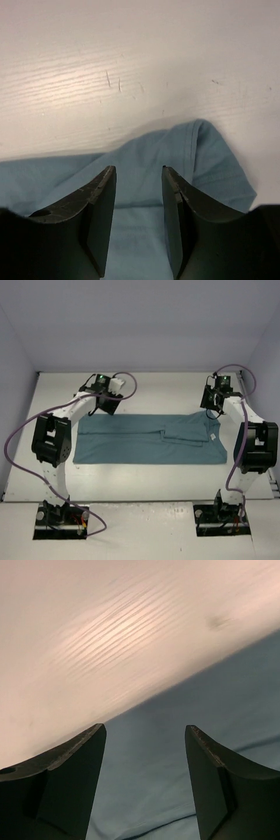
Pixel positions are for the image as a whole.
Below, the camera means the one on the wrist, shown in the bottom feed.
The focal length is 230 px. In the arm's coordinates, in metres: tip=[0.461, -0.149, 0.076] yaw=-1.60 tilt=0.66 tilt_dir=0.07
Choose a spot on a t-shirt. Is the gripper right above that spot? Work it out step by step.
T-shirt: at (272, 711)
Spot straight below the gripper: (152, 709)
Error right in the picture ~ 0.101 m
Error up in the picture ~ 0.002 m
Picture right, in the arm's axes = (cos(yaw), sin(yaw)) = (cos(-1.60), sin(-1.60)) = (-0.029, -1.000)
Picture up, in the arm's axes = (-sin(yaw), cos(yaw)) = (1.000, -0.029)
Move = error right * picture right + error up * picture up = 0.101 * (-0.029, -1.000) + 0.002 * (1.000, -0.029) = (-0.001, -0.101) m
New position = tip + move = (0.461, -0.149) + (-0.001, -0.101) = (0.460, -0.250) m
Distance to move = sqrt((-0.001)**2 + (-0.101)**2) = 0.101 m
Lined up (within 0.02 m)? 0.101 >= 0.02, so no
